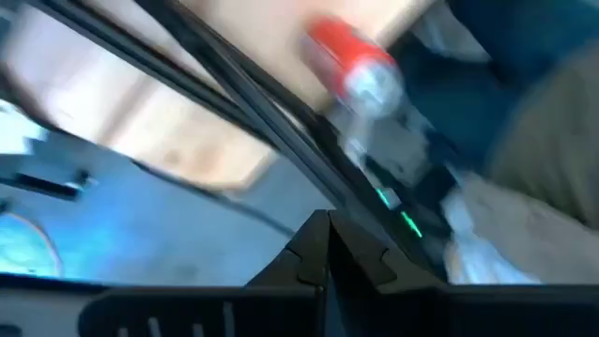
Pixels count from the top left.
In this picture, how far from the camera is the point at (376, 263), in millimeters? No need to be exact. -> I'd say 66mm.
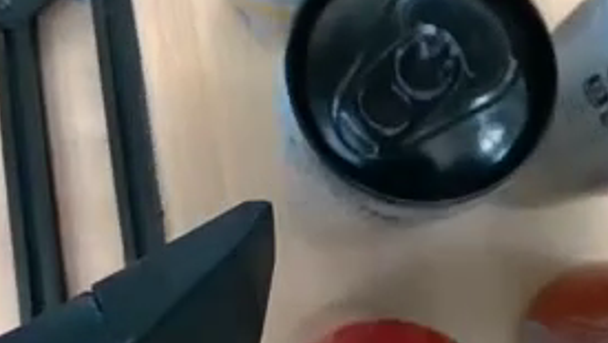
In this picture, how far from the camera is the point at (7, 275), in millimeters? No need to be exact. -> I'd say 429mm.
